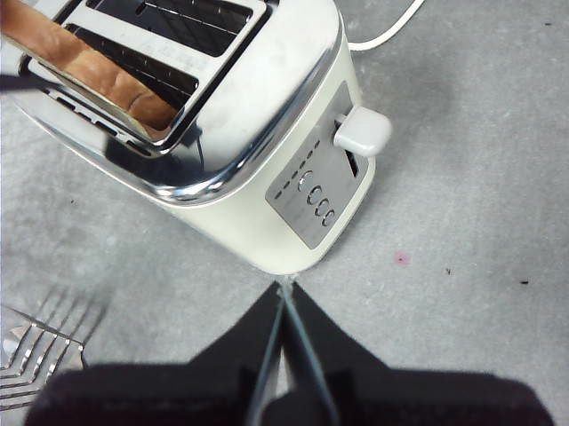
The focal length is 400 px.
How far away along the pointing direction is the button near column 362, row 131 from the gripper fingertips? Roughly 5 inches.
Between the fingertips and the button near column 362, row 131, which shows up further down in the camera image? The fingertips.
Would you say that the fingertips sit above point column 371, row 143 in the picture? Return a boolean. False.
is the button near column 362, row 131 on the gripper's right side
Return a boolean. True
